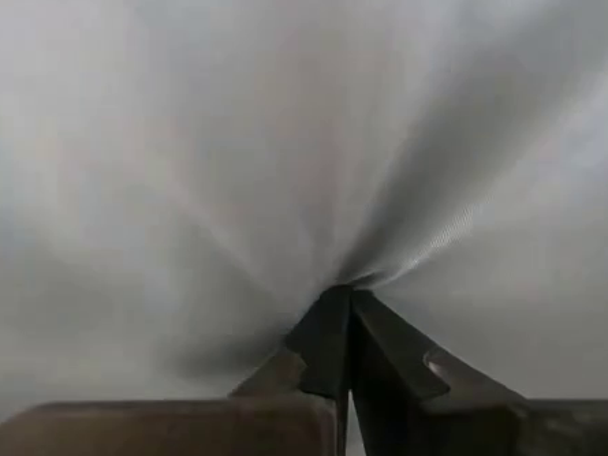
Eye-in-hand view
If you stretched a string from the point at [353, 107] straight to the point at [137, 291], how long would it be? approximately 6.5 cm
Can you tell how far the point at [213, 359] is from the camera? approximately 10.9 cm
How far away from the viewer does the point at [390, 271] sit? approximately 10.5 cm
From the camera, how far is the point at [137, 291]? approximately 10.5 cm
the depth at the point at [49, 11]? approximately 8.6 cm
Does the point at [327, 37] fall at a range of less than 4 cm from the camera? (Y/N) N
